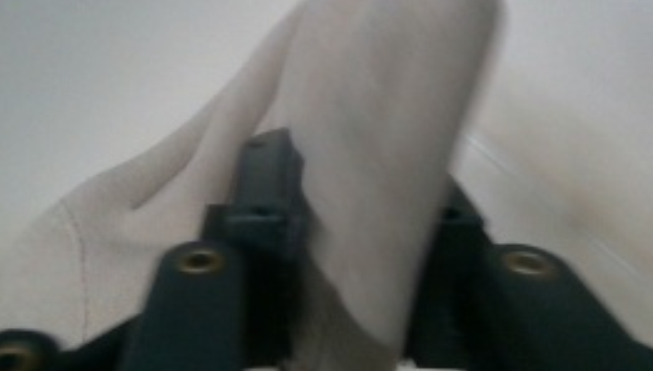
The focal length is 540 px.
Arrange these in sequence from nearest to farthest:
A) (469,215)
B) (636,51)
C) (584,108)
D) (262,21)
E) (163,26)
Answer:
(469,215) → (636,51) → (584,108) → (163,26) → (262,21)

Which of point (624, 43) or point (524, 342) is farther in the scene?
point (624, 43)

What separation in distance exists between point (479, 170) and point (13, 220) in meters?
0.20

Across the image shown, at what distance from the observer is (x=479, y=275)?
2.88 inches

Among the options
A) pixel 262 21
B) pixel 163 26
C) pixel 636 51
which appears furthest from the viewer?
pixel 262 21

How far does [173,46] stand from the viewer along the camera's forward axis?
21.0cm

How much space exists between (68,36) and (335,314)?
15.1cm

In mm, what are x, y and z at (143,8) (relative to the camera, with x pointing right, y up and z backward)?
(-67, 65, -190)

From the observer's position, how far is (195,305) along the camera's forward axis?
0.202 feet

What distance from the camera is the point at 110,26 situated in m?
0.19

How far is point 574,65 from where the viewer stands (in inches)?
6.64

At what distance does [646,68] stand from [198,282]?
0.444 ft

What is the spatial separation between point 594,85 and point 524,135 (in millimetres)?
53

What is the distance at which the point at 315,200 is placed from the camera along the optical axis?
0.09 meters

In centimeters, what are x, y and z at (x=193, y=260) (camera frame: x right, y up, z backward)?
(-1.8, -1.0, -7.2)

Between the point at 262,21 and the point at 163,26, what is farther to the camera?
the point at 262,21

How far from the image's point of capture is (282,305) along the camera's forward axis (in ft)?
0.26

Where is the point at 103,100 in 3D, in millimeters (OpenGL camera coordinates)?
(-88, 33, -206)

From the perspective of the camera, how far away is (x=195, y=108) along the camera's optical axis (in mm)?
240

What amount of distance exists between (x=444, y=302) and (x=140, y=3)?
0.16 m

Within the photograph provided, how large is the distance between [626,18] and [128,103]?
0.17m

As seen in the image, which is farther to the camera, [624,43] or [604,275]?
[604,275]

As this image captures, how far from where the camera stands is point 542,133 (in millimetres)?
209
